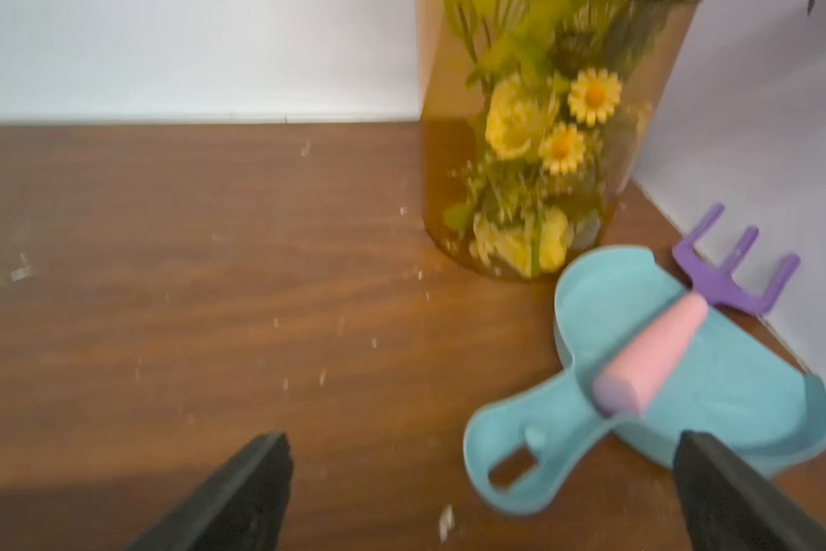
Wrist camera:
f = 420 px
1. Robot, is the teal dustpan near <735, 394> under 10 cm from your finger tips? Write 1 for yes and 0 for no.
0
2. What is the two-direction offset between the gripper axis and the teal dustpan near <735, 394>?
right by 14.5 cm; down by 9.4 cm
